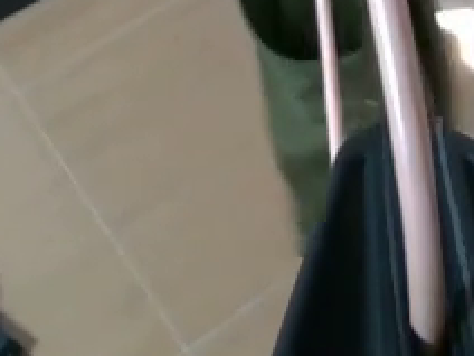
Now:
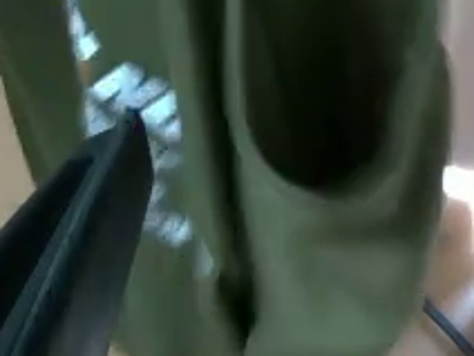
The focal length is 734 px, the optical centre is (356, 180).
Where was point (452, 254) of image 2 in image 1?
out of view
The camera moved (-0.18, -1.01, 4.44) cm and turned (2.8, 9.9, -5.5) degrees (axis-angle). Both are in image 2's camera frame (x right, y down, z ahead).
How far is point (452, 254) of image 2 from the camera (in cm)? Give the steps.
In image 1: out of view, so can't triangulate
Estimated depth ≈ 121.9 cm
